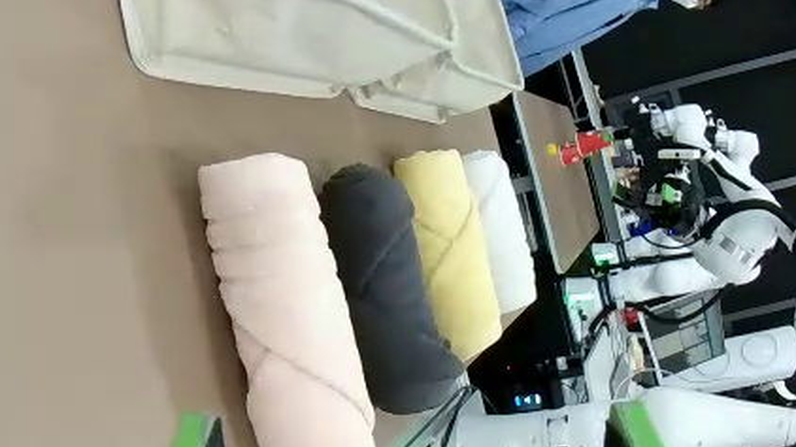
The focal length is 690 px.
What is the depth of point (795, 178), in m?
3.790
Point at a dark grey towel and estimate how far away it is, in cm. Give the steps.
Pixel: (410, 364)
Opposite edges: (355, 167), (424, 408)
Size in the image = sqrt((424 - 355)^2 + (408 - 167)^2) = 251 px
Actual size ≈ 20.5 cm
Depth = focal length * actual size / size in the image = 690 * 20.5 / 251 = 56.4 cm
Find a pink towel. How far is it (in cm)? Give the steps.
Pixel: (276, 266)
Opposite edges: (237, 337), (345, 310)
Size in the image = sqrt((345 - 237)^2 + (337 - 310)^2) = 111 px
Actual size ≈ 7.0 cm
Depth = focal length * actual size / size in the image = 690 * 7.0 / 111 = 43.5 cm
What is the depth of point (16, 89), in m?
0.311
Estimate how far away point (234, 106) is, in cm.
49.8
